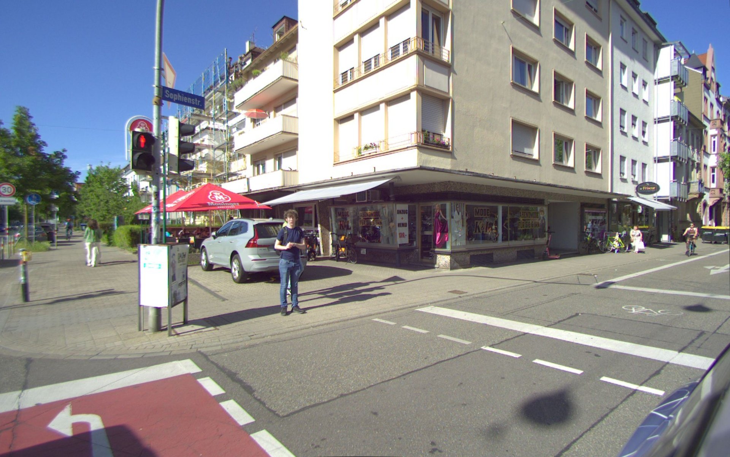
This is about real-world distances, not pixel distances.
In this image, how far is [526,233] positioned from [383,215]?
25.3 ft

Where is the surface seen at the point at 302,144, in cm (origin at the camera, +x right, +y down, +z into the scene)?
(-260, -344, 1686)

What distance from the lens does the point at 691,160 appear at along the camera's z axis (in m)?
33.9

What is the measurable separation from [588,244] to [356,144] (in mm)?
13668

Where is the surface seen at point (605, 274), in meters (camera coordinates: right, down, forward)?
(7.59, 1.48, 11.68)

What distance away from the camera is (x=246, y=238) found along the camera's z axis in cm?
956

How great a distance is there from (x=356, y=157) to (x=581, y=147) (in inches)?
493

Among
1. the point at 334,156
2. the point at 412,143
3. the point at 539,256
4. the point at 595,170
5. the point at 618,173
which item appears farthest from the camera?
the point at 618,173

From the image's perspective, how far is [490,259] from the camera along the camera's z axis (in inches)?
547

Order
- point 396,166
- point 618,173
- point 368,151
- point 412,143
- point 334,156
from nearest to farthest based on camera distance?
point 396,166 < point 412,143 < point 368,151 < point 334,156 < point 618,173

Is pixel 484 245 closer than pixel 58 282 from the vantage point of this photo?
No

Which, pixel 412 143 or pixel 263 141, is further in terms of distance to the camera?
pixel 263 141

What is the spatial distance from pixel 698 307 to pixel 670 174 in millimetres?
26166

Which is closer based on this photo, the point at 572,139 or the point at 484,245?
the point at 484,245

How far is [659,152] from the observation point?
27.4 m

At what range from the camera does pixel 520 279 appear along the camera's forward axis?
1044 cm

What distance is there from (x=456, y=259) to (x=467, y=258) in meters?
0.59

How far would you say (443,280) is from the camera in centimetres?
1016

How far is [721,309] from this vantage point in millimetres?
6616

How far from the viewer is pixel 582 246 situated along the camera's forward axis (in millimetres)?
18589

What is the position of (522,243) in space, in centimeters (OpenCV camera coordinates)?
(641, 75, 1495)

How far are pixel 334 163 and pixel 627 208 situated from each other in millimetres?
20331

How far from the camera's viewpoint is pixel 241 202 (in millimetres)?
16127
